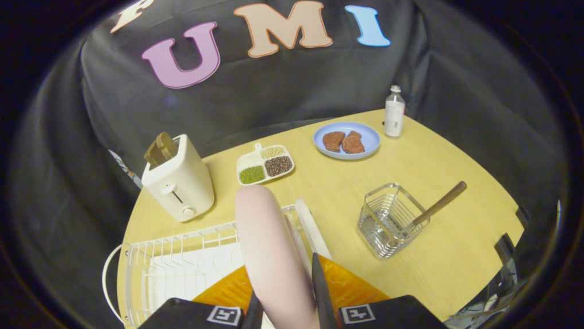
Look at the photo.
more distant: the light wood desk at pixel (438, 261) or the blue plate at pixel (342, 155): blue plate
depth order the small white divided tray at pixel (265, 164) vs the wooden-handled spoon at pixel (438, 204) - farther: small white divided tray
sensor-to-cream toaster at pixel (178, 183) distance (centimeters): 35.2
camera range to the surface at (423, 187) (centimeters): 38.3
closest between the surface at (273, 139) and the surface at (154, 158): surface at (154, 158)
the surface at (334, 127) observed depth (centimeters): 65.0
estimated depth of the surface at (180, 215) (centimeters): 38.9
